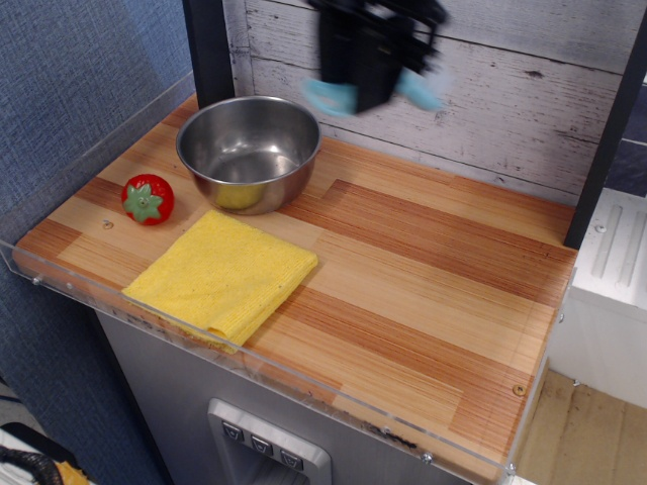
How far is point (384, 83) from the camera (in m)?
0.337
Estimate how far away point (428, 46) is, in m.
0.293
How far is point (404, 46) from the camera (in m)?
0.300
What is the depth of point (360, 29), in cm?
30.7
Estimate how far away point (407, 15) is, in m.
0.286
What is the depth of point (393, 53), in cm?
30.8
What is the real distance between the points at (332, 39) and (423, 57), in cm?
6.4
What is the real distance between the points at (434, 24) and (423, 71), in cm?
2.4
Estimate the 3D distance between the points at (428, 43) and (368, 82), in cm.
4.0
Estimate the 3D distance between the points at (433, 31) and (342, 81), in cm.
8.3
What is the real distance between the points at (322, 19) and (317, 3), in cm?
0.9
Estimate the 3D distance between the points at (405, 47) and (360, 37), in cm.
2.5
